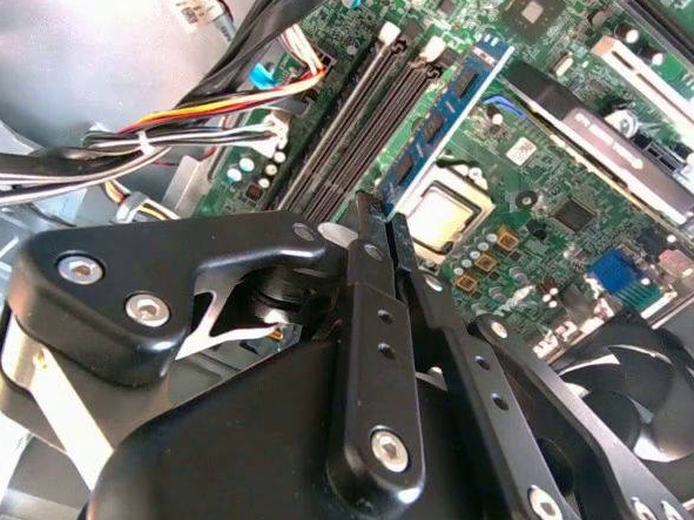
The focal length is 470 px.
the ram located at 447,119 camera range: 16.0 cm
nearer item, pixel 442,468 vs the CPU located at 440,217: pixel 442,468
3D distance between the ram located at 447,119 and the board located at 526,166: 11.6 cm
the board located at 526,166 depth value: 25.7 cm
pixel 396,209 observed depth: 16.4 cm
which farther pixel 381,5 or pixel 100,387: pixel 381,5
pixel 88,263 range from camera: 7.6 cm
